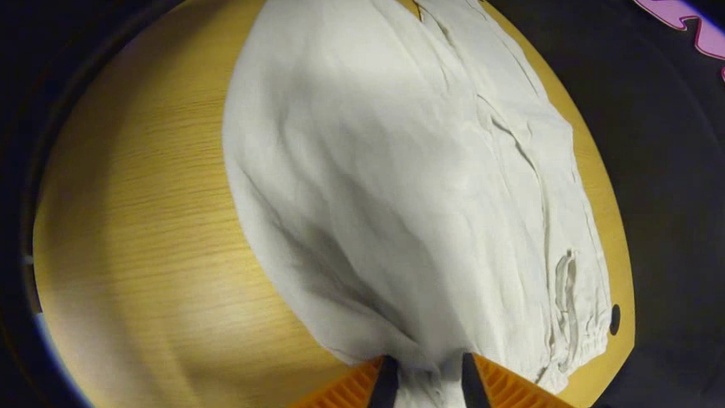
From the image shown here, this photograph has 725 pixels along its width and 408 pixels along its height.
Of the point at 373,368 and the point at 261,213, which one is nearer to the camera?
the point at 373,368

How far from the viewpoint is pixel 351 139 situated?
0.527ft

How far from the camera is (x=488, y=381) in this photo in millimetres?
83

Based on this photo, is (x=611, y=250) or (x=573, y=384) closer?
(x=573, y=384)

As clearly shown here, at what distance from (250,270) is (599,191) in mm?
463

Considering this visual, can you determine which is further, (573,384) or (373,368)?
(573,384)

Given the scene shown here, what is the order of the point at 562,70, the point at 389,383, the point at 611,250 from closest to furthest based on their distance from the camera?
1. the point at 389,383
2. the point at 611,250
3. the point at 562,70

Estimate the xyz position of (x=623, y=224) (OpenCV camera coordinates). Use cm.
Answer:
(46.8, 2.1, 31.5)

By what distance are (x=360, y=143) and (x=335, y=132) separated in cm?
1.7

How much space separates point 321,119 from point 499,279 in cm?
16.7

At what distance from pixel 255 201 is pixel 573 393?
0.371 m

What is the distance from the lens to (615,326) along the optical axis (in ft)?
0.726

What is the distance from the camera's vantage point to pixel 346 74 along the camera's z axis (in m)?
0.178

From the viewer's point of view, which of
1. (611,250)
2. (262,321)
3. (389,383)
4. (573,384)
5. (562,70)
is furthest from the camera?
(562,70)

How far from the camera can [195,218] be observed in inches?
5.22

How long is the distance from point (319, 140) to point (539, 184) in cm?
21.9

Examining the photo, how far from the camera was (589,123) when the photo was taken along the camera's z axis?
36.7cm

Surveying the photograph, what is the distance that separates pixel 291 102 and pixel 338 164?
0.064 meters

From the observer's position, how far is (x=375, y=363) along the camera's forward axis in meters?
0.112

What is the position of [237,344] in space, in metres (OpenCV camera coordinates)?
(-0.073, 0.080, 0.116)

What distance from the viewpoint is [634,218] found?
28.8cm

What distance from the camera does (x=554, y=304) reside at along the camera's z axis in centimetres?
17.8

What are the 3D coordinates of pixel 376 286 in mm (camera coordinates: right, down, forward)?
(6, 49, 135)
